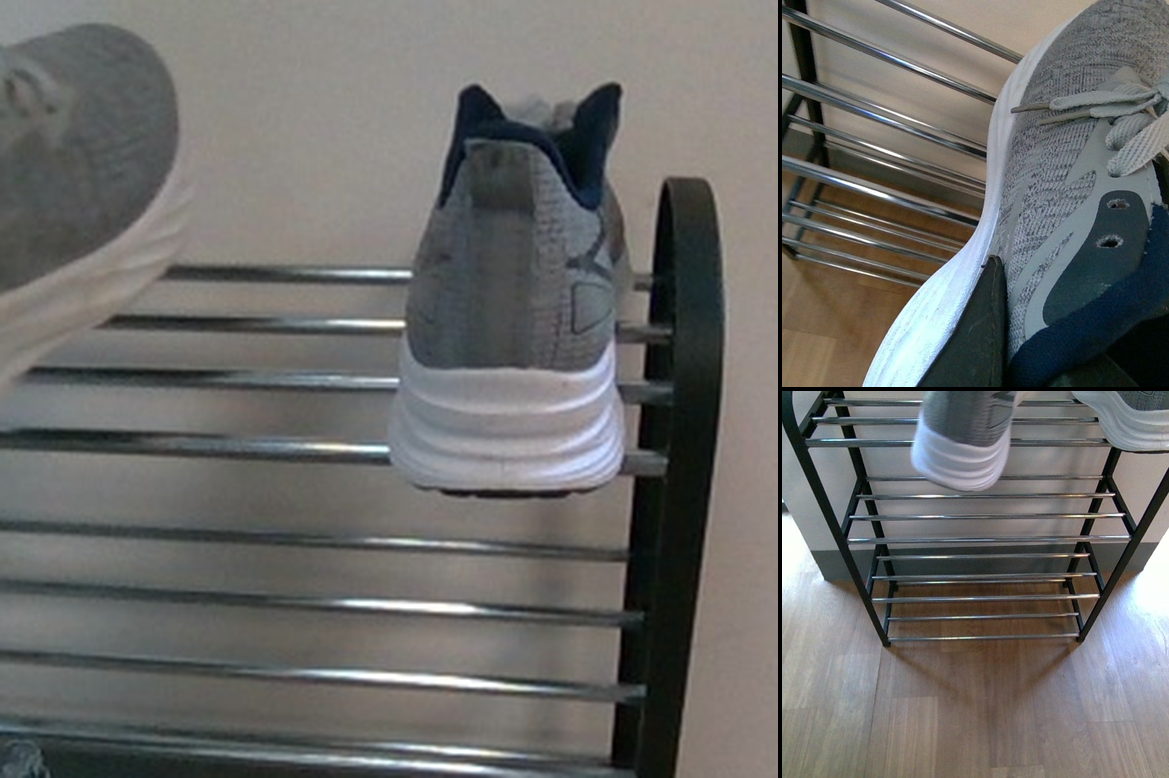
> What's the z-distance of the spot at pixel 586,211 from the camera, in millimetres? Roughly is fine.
Somewhere near 380 millimeters.
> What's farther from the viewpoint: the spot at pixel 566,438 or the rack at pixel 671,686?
The rack at pixel 671,686 lies farther out.
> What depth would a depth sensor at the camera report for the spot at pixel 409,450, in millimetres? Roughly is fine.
It's roughly 396 millimeters from the lens.
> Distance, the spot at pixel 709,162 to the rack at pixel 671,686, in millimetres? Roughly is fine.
Looks like 257 millimeters.
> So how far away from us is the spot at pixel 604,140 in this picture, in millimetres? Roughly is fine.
The depth is 413 millimeters.
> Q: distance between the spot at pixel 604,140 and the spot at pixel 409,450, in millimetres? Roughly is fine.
~128 millimeters
